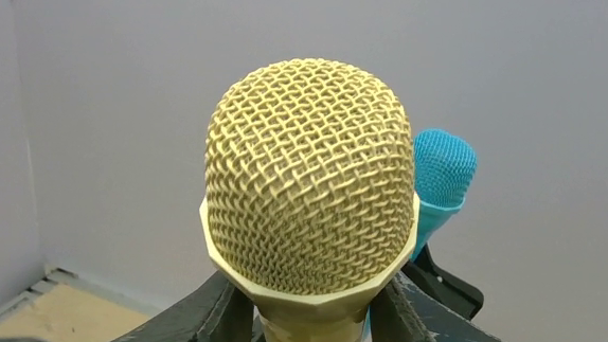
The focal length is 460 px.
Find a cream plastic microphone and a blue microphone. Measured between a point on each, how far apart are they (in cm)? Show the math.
Cream plastic microphone: pixel (311, 203), depth ~ 8.6 cm
Blue microphone: pixel (443, 153), depth ~ 25.8 cm
Offset across the image ~ 7.8 cm
Depth offset = 25.8 - 8.6 = 17.2 cm
Straight-line distance = sqrt(offset across the image**2 + depth offset**2) = sqrt(7.8**2 + 17.2**2) = 18.9 cm
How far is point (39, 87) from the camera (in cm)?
60.4
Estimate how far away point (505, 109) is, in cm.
43.8
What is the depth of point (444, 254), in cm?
51.5
